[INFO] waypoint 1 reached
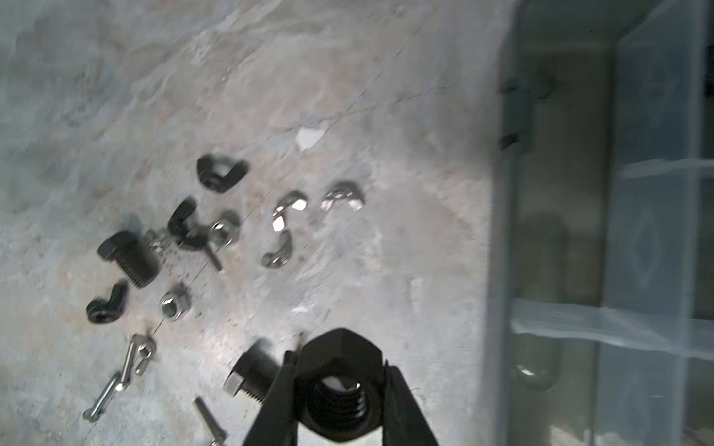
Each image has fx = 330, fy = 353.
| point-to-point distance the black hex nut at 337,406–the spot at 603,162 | 19.6 centimetres. |
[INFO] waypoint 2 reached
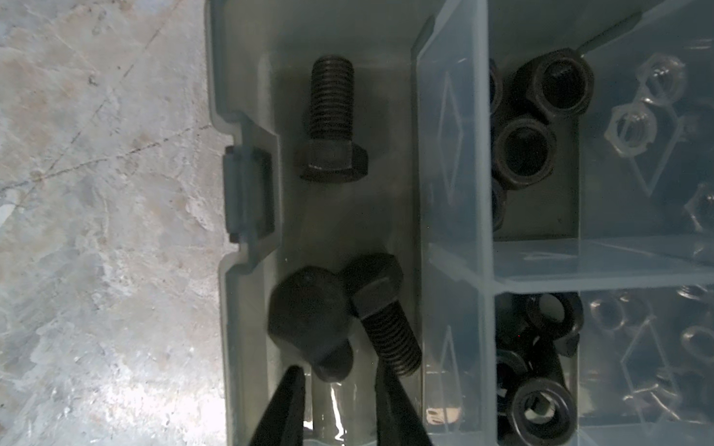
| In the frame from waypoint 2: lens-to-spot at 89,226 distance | 12.4 centimetres. |
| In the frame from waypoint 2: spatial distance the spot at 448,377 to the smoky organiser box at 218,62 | 11.4 centimetres. |
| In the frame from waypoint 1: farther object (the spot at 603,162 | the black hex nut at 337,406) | The spot at 603,162. |
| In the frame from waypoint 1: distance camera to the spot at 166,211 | 23.7 centimetres. |
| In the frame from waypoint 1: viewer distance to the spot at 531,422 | 21.1 centimetres. |
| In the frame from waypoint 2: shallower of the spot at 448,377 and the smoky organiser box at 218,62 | The smoky organiser box at 218,62. |
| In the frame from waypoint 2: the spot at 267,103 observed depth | 12.6 centimetres. |
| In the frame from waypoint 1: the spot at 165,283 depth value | 23.9 centimetres. |
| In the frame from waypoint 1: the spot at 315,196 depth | 22.3 centimetres. |
